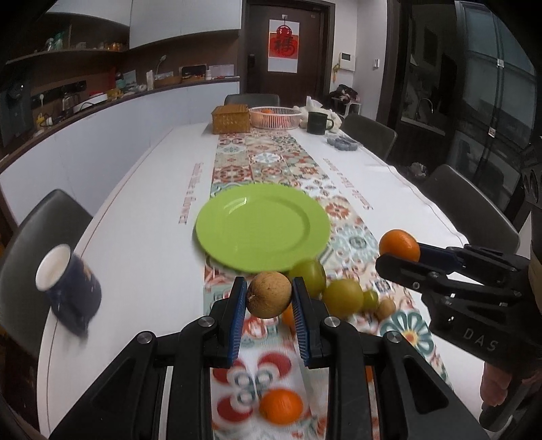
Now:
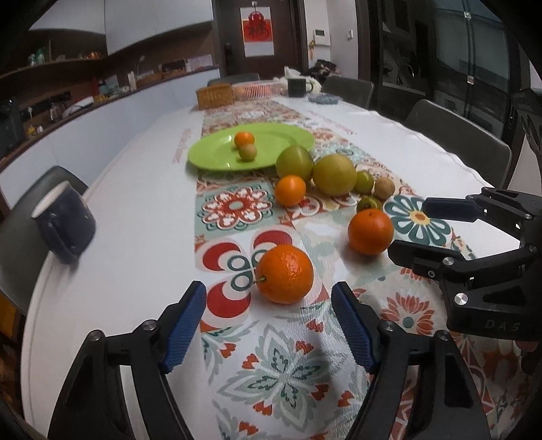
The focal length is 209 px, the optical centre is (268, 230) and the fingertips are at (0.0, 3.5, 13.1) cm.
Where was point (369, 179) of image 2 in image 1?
[374, 300]
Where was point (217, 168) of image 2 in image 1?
[225, 260]
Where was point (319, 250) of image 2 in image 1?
[314, 377]
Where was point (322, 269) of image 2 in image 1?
[311, 394]
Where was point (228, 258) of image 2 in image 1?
[235, 374]
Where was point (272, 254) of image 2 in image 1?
[272, 398]
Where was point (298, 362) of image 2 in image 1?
out of view
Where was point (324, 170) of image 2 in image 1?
[333, 294]
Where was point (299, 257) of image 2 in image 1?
[293, 400]
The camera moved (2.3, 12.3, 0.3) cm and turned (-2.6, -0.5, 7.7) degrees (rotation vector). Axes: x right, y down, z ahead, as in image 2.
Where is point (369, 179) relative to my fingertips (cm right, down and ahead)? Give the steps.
In image 1: (374, 300)
Lens distortion: too large to triangulate
Depth ~ 22.8 cm
Right of the camera ~ 12.3 cm
Down from the camera ~ -6.1 cm
From the fingertips = (right, down, depth) - fingertips = (12.3, -6.1, 22.8) - (0.0, 3.5, 13.1) = (12.3, -9.6, 9.7) cm
Is that point where the fingertips would close? no
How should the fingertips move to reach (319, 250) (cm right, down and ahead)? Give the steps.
In image 1: (314, 377)
Lens distortion: too large to triangulate
Depth ~ 18.4 cm
Right of the camera = (x - centre x) * depth / focal length = (319 - 268) * 18.4 / 209 = 4.5 cm
Down from the camera = (y - centre y) * depth / focal length = (250 - 230) * 18.4 / 209 = 1.8 cm
From the fingertips = (right, down, depth) - fingertips = (4.5, 1.8, 18.4) - (0.0, 3.5, 13.1) = (4.5, -1.7, 5.3) cm
Is that point where the fingertips would close? no
